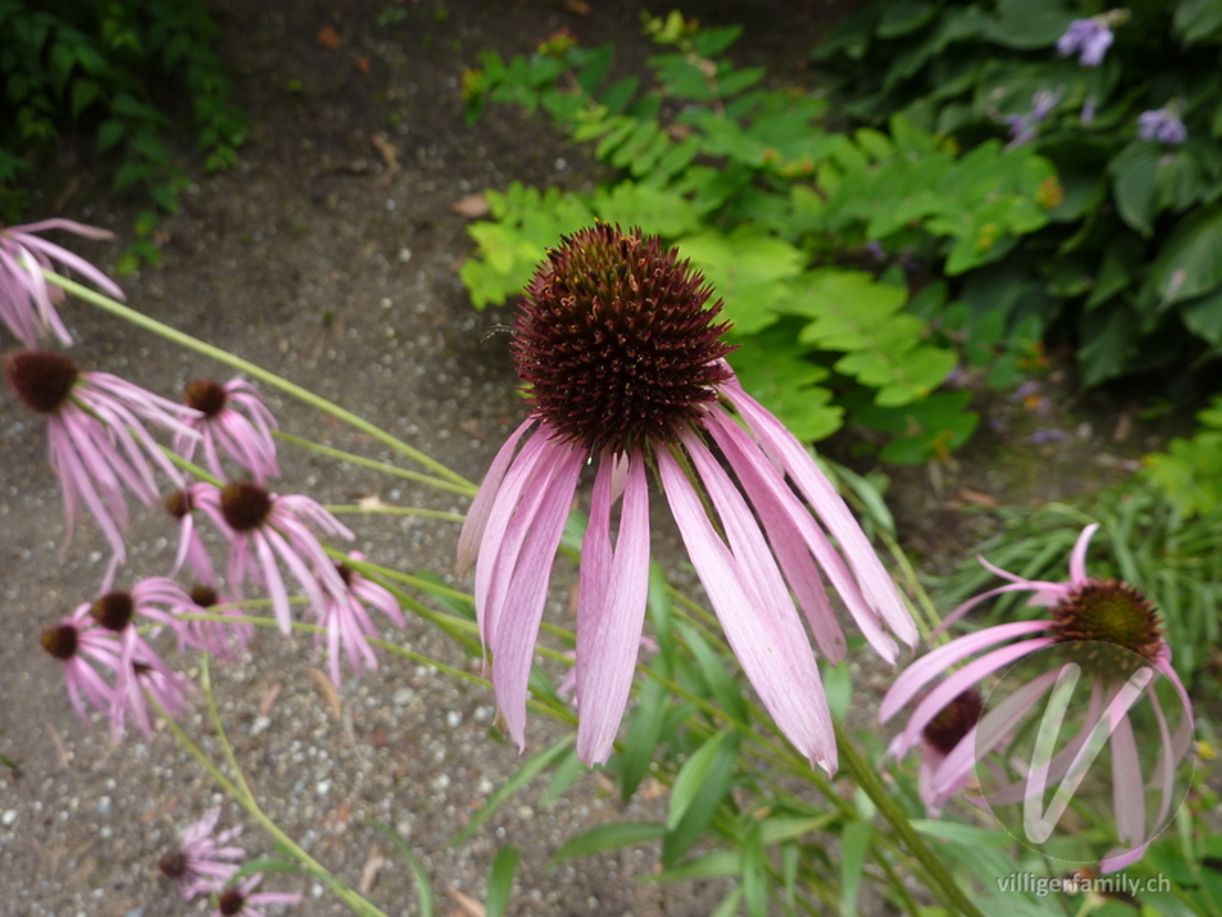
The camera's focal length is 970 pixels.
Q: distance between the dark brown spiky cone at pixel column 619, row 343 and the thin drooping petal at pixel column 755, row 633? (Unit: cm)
About 4.7 cm.
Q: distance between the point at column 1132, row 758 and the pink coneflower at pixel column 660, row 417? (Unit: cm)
About 8.2 cm.
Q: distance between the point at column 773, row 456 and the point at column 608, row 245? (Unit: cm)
About 4.0 cm.
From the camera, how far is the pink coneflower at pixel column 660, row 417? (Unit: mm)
About 137 mm.
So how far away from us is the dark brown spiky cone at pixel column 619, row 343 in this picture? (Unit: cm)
About 13.9 cm.
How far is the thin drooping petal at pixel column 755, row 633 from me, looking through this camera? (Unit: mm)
About 115 mm.
